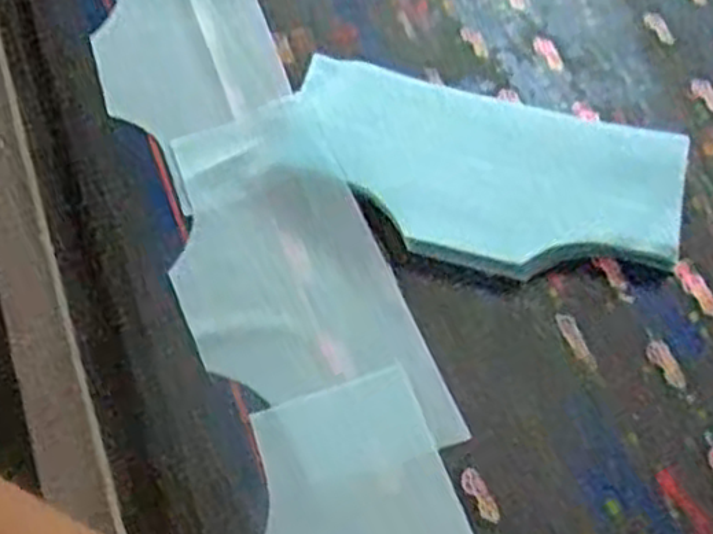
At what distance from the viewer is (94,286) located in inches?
25.18

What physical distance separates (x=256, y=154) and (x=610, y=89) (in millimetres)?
295

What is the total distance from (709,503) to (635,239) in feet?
0.62

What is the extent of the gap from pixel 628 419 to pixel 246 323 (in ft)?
0.84

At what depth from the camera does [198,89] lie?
0.70m

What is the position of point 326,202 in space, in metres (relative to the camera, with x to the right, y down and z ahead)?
(-0.022, -0.046, 0.662)

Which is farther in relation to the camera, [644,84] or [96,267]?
[644,84]

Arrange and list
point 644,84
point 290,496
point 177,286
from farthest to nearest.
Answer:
point 644,84 → point 177,286 → point 290,496

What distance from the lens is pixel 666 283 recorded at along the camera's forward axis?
0.66 metres

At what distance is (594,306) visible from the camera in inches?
25.27

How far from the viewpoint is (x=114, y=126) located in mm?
695

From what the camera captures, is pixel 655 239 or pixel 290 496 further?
pixel 655 239

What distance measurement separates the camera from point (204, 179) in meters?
0.67

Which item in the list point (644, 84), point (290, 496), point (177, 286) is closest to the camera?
point (290, 496)

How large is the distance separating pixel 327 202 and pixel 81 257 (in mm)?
178

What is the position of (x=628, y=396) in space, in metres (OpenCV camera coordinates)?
(0.177, 0.084, 0.609)

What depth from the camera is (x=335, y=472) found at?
56.9 cm

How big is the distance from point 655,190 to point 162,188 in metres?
0.36

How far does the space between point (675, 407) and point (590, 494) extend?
8.7 cm

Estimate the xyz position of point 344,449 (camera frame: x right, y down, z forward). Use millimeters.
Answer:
(-8, 113, 575)

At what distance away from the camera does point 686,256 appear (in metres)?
0.67

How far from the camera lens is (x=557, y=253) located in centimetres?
65.5

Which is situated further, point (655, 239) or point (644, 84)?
point (644, 84)
